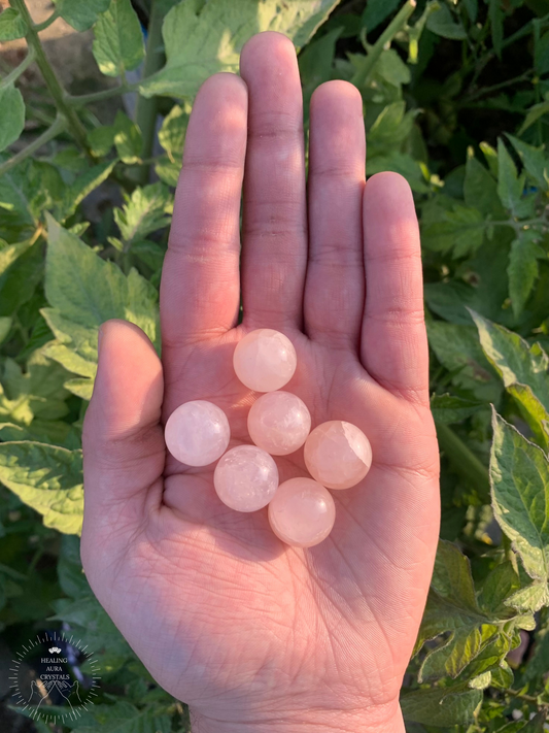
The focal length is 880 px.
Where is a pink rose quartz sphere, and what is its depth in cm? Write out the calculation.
Position in the image: (197, 433)
Edges: (173, 456), (221, 409)
Apparent span = √((221 - 173)² + (456 - 409)²) = 67 px
True span ≈ 1.8 cm
Distance = focal length · true span / apparent span = 880 · 1.8 / 67 = 23.6 cm
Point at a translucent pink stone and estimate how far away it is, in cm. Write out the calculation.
Position in the image: (338, 455)
Edges: (317, 427), (357, 482)
Apparent span = √((357 - 317)² + (482 - 427)²) = 68 px
True span ≈ 1.9 cm
Distance = focal length · true span / apparent span = 880 · 1.9 / 68 = 24.6 cm
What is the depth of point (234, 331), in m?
0.256
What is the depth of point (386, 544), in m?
0.232
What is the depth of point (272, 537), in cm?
23.8
